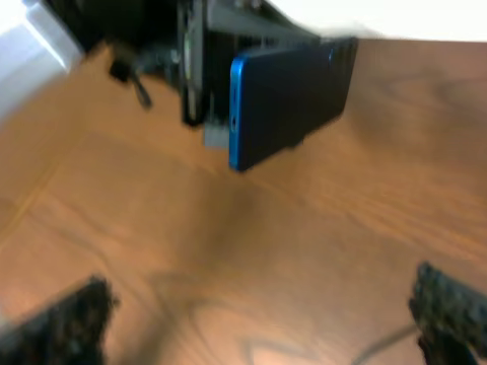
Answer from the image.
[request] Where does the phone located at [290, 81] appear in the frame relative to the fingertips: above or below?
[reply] above
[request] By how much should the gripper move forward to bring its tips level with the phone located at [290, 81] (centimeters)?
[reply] 16.5 cm
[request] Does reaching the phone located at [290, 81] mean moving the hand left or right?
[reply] right
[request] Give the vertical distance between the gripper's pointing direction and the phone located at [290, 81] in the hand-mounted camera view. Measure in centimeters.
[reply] up: 3.9 cm
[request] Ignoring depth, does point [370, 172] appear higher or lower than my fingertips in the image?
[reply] higher
